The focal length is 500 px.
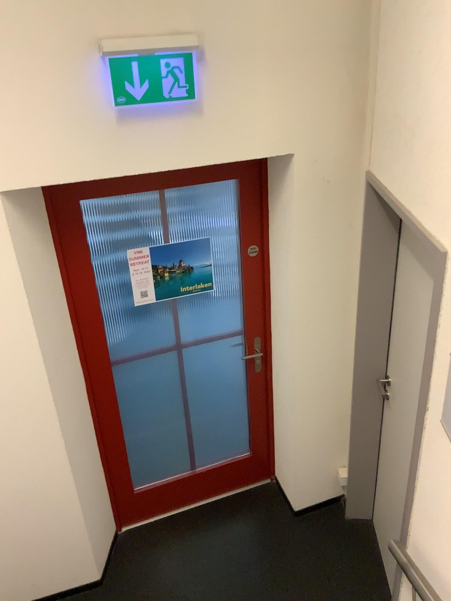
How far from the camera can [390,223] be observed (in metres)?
2.14

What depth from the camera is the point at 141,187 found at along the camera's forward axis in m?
2.26

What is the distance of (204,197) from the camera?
242cm

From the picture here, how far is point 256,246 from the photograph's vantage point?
2.56m

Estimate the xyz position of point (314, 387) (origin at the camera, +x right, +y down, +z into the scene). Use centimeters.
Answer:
(48, 50, 266)

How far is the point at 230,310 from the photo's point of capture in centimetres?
272

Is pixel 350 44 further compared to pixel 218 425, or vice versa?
pixel 218 425

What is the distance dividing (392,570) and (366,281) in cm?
122

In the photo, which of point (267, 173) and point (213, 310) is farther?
point (213, 310)

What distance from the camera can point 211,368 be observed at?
2828mm

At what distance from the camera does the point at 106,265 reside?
93.1 inches

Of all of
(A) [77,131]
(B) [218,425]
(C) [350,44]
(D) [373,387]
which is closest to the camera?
(A) [77,131]

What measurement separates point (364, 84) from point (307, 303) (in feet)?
3.24

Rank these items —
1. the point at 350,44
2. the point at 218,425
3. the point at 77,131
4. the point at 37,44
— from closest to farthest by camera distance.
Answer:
the point at 37,44 < the point at 77,131 < the point at 350,44 < the point at 218,425

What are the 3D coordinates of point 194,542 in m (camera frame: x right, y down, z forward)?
(-0.17, 1.41, 2.84)

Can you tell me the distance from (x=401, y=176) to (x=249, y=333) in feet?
4.60

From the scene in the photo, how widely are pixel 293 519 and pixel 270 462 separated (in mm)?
367

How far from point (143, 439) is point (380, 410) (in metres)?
1.34

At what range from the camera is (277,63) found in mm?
1914

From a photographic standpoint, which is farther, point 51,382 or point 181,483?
point 181,483

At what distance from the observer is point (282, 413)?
2.72 m

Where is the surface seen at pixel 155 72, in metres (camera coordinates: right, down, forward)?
(-0.24, -0.78, 1.76)

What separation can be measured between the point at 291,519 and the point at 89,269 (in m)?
1.87
